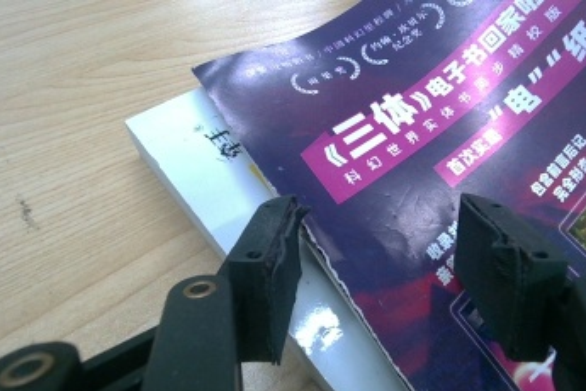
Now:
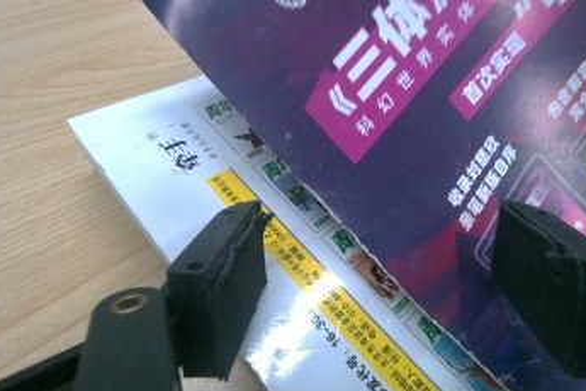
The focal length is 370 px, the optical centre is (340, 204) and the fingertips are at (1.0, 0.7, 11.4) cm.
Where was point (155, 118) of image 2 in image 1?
[200, 111]
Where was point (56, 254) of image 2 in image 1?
[108, 233]
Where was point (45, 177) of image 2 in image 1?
[94, 162]
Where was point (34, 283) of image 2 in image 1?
[89, 259]
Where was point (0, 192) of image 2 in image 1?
[55, 175]
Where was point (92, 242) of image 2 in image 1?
[139, 222]
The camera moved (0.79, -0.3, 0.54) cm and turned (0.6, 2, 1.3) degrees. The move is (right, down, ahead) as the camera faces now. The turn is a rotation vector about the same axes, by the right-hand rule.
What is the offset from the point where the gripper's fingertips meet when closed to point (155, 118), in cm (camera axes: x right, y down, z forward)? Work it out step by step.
Match in image 1: (200, 111)
Lens distortion: small
Corrected for the turn = (200, 111) rotated by (-0.6, -2, -1.3) degrees = (183, 117)
Parallax in x = 183 - 155 = 28 px
Pixels from centre = 183 - 340 = -157 px
Depth = (focal length * move right - pixels from centre * move ahead) / parallax = (370 * 0.79 - (-157) * 0.54) / 28 = (292.3 - (-84.78)) / 28 = 377.08 / 28 = 13.5 cm
Right of the camera = (x - centre x) * depth / focal length = (155 - 340) * 13.5 / 370 = -6.8 cm
Down from the camera = (y - centre y) * depth / focal length = (118 - 204) * 13.5 / 370 = -3.1 cm
Offset = (right, down, depth) - fingertips = (-6.8, -3.1, 13.5) - (1.0, 0.7, 11.4) = (-7.8, -3.8, 2.1) cm
Between the fingers? no
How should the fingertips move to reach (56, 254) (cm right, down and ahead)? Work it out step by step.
Match in image 1: (108, 233)
Lens distortion: small
Corrected for the turn = (108, 233) rotated by (-0.6, -2, -1.3) degrees = (90, 243)
Parallax in x = 90 - 56 = 34 px
Pixels from centre = 90 - 340 = -250 px
Depth = (focal length * move right - pixels from centre * move ahead) / parallax = (370 * 0.79 - (-250) * 0.54) / 34 = (292.3 - (-135)) / 34 = 427.3 / 34 = 12.6 cm
Right of the camera = (x - centre x) * depth / focal length = (56 - 340) * 12.6 / 370 = -9.7 cm
Down from the camera = (y - centre y) * depth / focal length = (254 - 204) * 12.6 / 370 = 1.7 cm
Offset = (right, down, depth) - fingertips = (-9.7, 1.7, 12.6) - (1.0, 0.7, 11.4) = (-10.7, 1.0, 1.2) cm
Between the fingers? no
